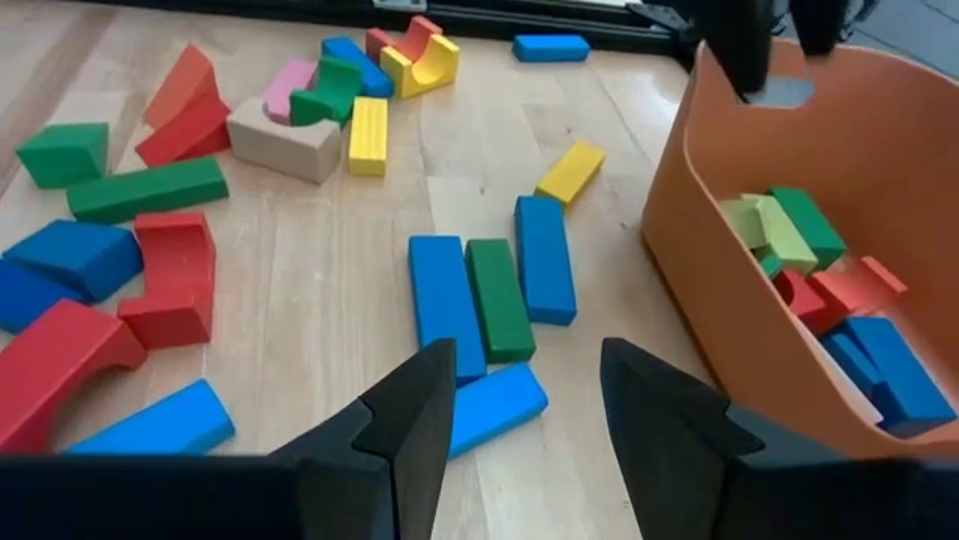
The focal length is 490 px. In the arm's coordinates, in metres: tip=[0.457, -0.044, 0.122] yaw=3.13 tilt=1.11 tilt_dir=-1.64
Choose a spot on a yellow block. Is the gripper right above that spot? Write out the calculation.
Yellow block: at (370, 107)
Spot straight below the gripper: (471, 518)
Error right in the picture ≈ -0.080 m
Error up in the picture ≈ 0.255 m
Picture right, in the arm's axes = (cos(yaw), sin(yaw)) = (cos(3.13), sin(3.13)) = (-1.000, 0.012)
Picture up, in the arm's axes = (-sin(yaw), cos(yaw)) = (-0.012, -1.000)
Move = error right · picture right + error up · picture up = -0.080 · (-1.000, 0.012) + 0.255 · (-0.012, -1.000) = (0.077, -0.256) m
Target = tip + move = (0.457, -0.044) + (0.077, -0.256) = (0.534, -0.300) m
Length of the move = √(0.077² + (-0.256)²) = 0.267 m
Lined up (within 0.02 m)? 0.267 ≥ 0.02, so no
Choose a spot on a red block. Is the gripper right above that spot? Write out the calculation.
Red block: at (78, 342)
Spot straight below the gripper: (471, 518)
Error right in the picture ≈ -0.159 m
Error up in the picture ≈ 0.045 m
Picture right, in the arm's axes = (cos(yaw), sin(yaw)) = (cos(3.13), sin(3.13)) = (-1.000, 0.012)
Picture up, in the arm's axes = (-sin(yaw), cos(yaw)) = (-0.012, -1.000)
Move = error right · picture right + error up · picture up = -0.159 · (-1.000, 0.012) + 0.045 · (-0.012, -1.000) = (0.158, -0.047) m
Target = tip + move = (0.457, -0.044) + (0.158, -0.047) = (0.615, -0.091) m
Length of the move = √(0.158² + (-0.047)²) = 0.165 m
Lined up (within 0.02 m)? 0.165 ≥ 0.02, so no
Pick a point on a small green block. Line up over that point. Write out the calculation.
Small green block: at (62, 156)
Spot straight below the gripper: (471, 518)
Error right in the picture ≈ -0.228 m
Error up in the picture ≈ 0.158 m
Picture right, in the arm's axes = (cos(yaw), sin(yaw)) = (cos(3.13), sin(3.13)) = (-1.000, 0.012)
Picture up, in the arm's axes = (-sin(yaw), cos(yaw)) = (-0.012, -1.000)
Move = error right · picture right + error up · picture up = -0.228 · (-1.000, 0.012) + 0.158 · (-0.012, -1.000) = (0.226, -0.161) m
Target = tip + move = (0.457, -0.044) + (0.226, -0.161) = (0.683, -0.205) m
Length of the move = √(0.226² + (-0.161)²) = 0.277 m
Lined up already (within 0.02 m)? 0.277 ≥ 0.02, so no
